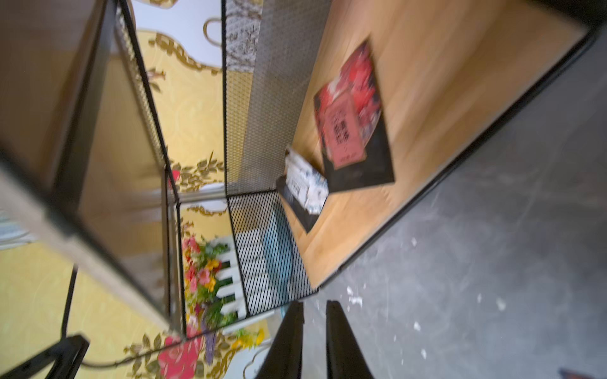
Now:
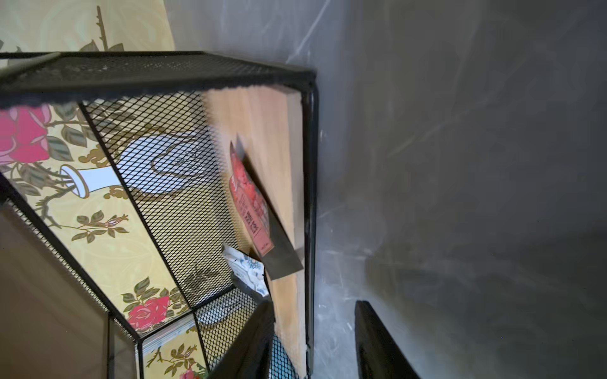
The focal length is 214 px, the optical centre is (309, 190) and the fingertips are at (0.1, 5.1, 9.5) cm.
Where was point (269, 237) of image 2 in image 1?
[363, 147]
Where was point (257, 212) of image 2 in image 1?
[360, 121]
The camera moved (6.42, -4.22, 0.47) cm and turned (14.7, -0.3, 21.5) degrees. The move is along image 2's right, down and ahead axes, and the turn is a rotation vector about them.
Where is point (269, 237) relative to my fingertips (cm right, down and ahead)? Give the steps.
In image 1: (363, 147)
Lens distortion: small
Without the rotation = (363, 147) rotated by (-14.7, 0.3, -21.5) degrees = (354, 185)
Shift in x = 354 − 269 = 85 px
Pixels from centre = 354 − 309 = 45 px
Depth = (focal length × move right − pixels from centre × move ahead) ÷ shift = (214 × 6.42 − 45 × 0.47) ÷ 85 = (1373.88 − 21.15) ÷ 85 = 1352.73 ÷ 85 = 15.9 cm
Right of the camera ≈ -3.0 cm
Down from the camera ≈ 3.2 cm
From the fingertips = (right, down, depth) − fingertips = (-3.0, 3.2, 15.9) − (0.1, 5.1, 9.5) = (-3.1, -1.9, 6.4) cm
Between the fingers? no
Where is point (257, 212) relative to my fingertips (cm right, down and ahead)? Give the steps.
In image 1: (360, 121)
Lens distortion: small
Without the rotation = (360, 121) rotated by (-14.7, 0.3, -21.5) degrees = (341, 164)
Shift in x = 341 − 257 = 84 px
Pixels from centre = 341 − 309 = 32 px
Depth = (focal length × move right − pixels from centre × move ahead) ÷ shift = (214 × 6.42 − 32 × 0.47) ÷ 84 = (1373.88 − 15.04) ÷ 84 = 1358.84 ÷ 84 = 16.2 cm
Right of the camera ≈ -4.0 cm
Down from the camera ≈ 1.5 cm
From the fingertips = (right, down, depth) − fingertips = (-4.0, 1.5, 16.2) − (0.1, 5.1, 9.5) = (-4.1, -3.6, 6.7) cm
Between the fingers? no
